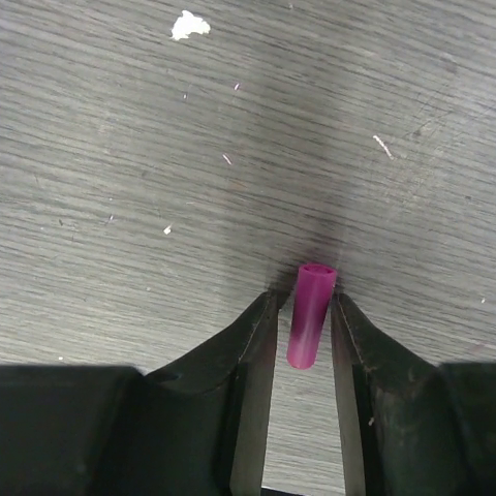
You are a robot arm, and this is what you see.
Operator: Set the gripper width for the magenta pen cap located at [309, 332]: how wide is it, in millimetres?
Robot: 12 mm.
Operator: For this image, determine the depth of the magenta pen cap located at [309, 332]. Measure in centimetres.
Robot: 14.3 cm.
